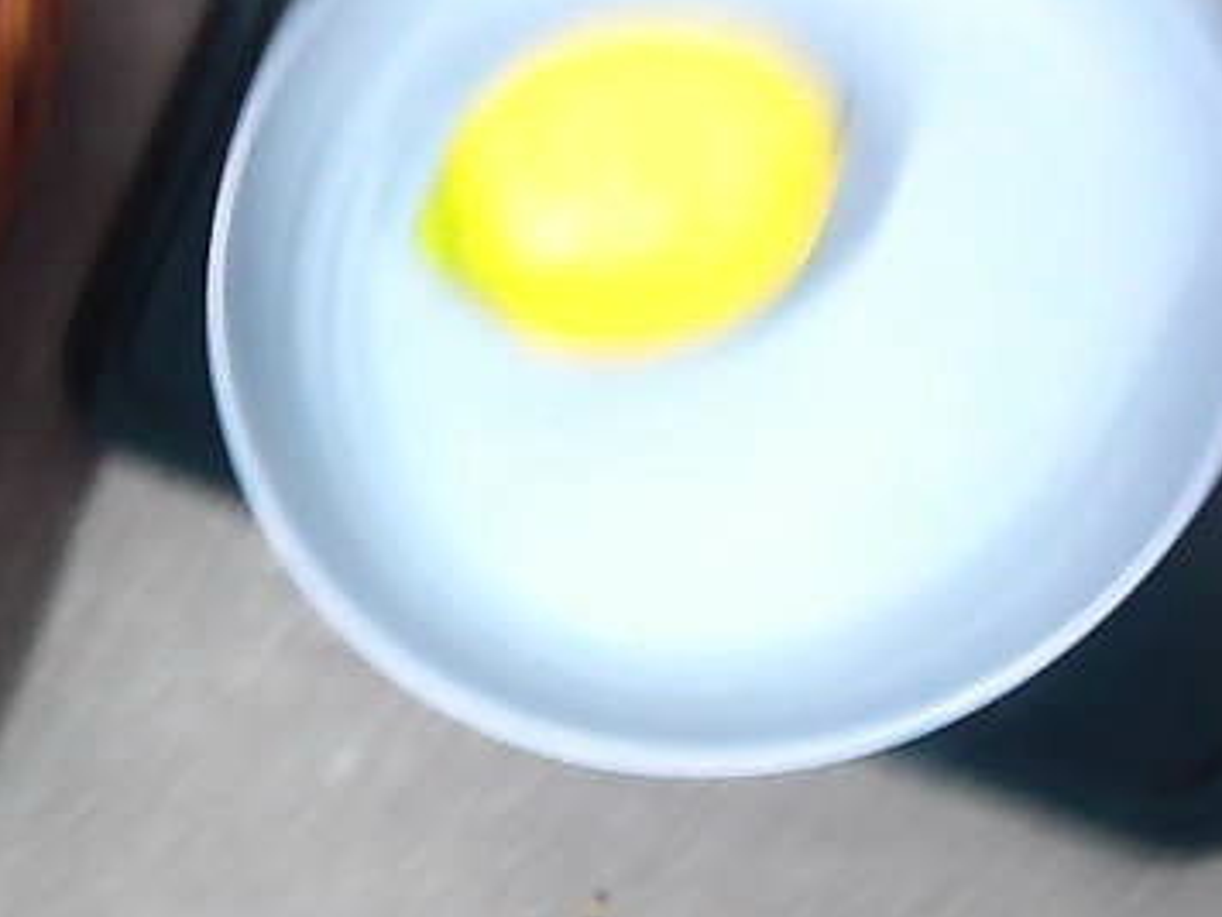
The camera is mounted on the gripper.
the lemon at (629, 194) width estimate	2.6 inches
